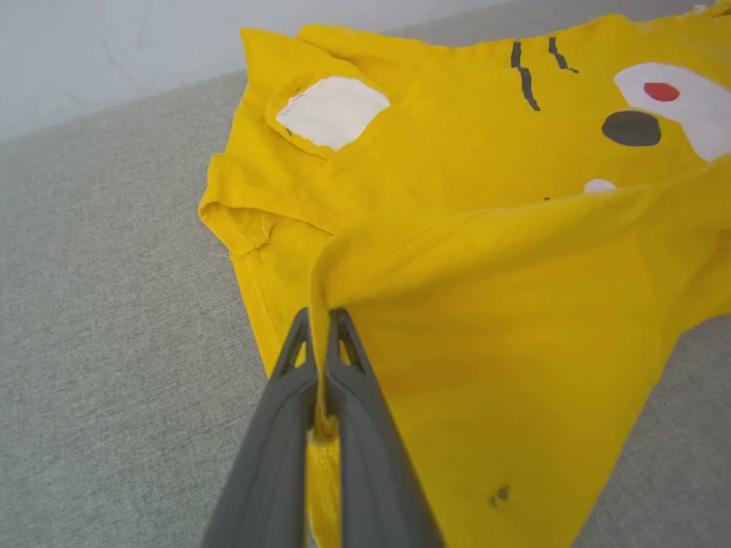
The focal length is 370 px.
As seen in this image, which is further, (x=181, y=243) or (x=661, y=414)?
(x=181, y=243)

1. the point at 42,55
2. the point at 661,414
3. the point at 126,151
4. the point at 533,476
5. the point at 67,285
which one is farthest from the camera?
the point at 42,55

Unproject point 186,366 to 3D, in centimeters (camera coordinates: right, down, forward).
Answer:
(-7.8, 4.0, 15.9)

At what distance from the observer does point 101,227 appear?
20.1 centimetres

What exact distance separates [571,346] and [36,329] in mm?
239

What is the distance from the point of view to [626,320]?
0.502ft

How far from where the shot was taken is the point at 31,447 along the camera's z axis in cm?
14.3

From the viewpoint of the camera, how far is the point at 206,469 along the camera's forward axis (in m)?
0.141

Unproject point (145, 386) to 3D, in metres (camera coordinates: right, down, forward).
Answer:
(-0.094, 0.048, 0.155)

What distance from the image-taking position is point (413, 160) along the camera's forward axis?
212mm

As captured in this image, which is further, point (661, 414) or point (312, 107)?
point (312, 107)

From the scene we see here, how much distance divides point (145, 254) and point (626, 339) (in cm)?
22.2

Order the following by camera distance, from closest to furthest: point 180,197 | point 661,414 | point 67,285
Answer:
point 661,414, point 67,285, point 180,197

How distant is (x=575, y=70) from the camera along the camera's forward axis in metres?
0.256

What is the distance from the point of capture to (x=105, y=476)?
13.9 centimetres

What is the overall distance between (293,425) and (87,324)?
0.158 meters

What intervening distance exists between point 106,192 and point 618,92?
326 mm

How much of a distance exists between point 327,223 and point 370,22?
0.371 metres

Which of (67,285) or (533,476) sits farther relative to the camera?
(67,285)

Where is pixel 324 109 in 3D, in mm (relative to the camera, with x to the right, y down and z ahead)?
(-26, -105, 235)

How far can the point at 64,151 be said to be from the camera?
0.826ft

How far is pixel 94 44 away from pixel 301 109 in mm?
271

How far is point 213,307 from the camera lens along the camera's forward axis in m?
0.173
